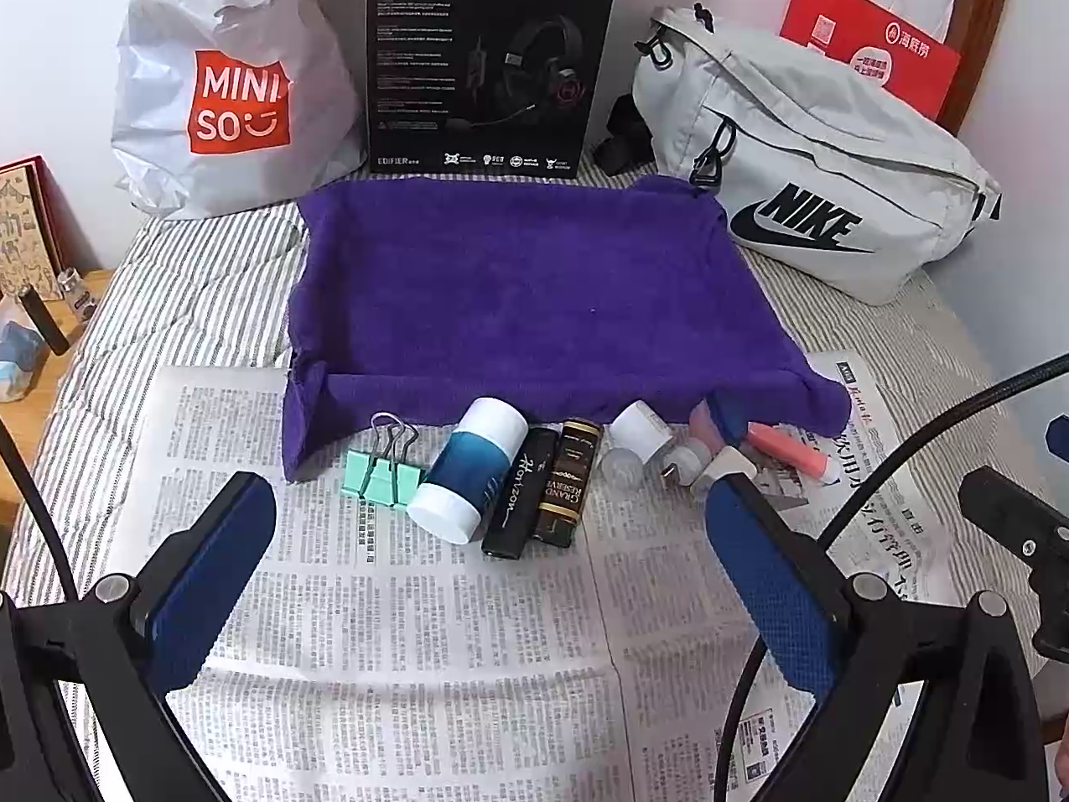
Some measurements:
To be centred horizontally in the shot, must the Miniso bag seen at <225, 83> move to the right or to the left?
right
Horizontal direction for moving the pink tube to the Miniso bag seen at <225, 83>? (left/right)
left
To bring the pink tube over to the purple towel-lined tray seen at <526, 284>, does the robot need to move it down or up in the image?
up
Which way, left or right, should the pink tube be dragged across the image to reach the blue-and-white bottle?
left
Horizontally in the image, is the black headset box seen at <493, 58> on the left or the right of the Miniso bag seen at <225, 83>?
right
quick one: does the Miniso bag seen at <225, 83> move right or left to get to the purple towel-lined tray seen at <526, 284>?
right
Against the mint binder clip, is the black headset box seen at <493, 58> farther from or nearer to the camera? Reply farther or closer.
farther
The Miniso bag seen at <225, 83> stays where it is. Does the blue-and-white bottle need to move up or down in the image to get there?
up
